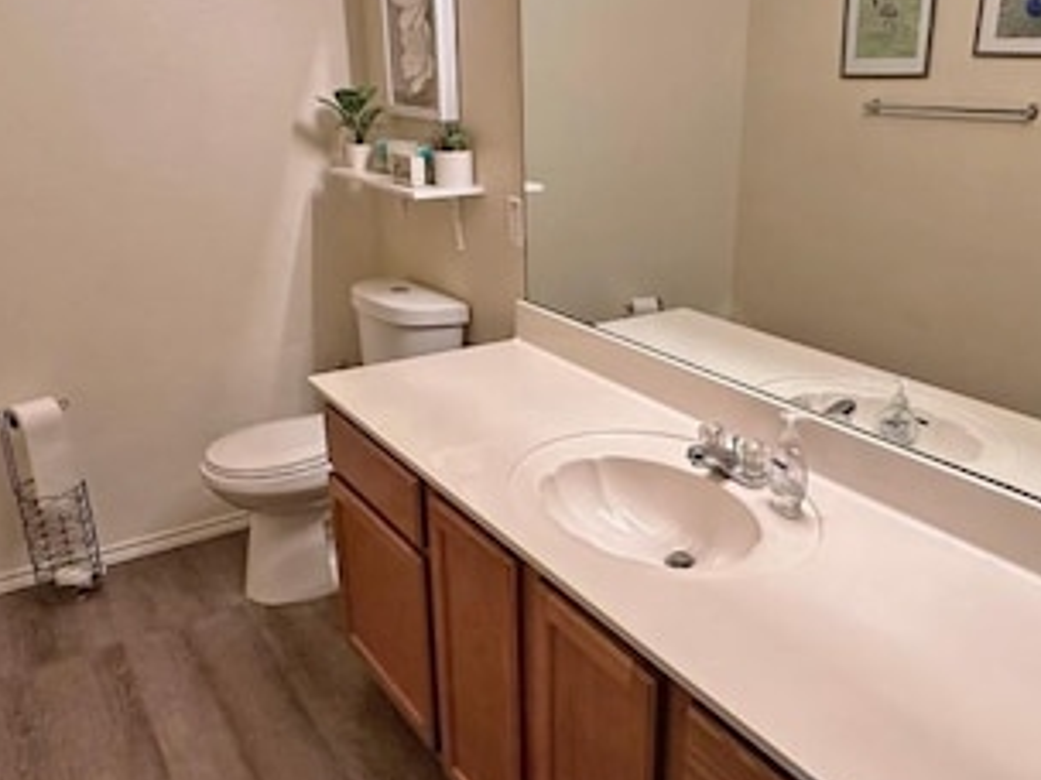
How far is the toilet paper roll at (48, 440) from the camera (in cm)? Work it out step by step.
Endpoints: (31, 398), (57, 496)
Physical span ≈ 27.9 cm
Apparent span = √((57 − 31)² + (496 − 398)²) = 101 px
Focal length ≈ 890 px
Distance = focal length × physical span ÷ apparent span = 890 × 27.9 ÷ 101 = 245.9 cm
